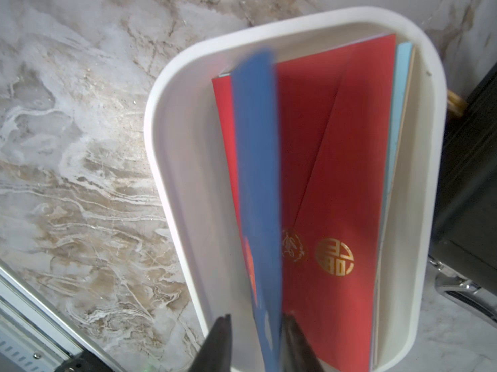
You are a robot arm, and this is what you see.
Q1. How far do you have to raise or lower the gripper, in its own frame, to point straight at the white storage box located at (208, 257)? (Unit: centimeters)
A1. down: 3.6 centimeters

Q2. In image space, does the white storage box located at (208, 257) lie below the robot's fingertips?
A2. no

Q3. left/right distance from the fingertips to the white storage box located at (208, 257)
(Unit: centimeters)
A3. left: 4.1 centimeters

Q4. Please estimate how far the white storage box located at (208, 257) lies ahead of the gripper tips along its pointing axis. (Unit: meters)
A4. 0.085 meters

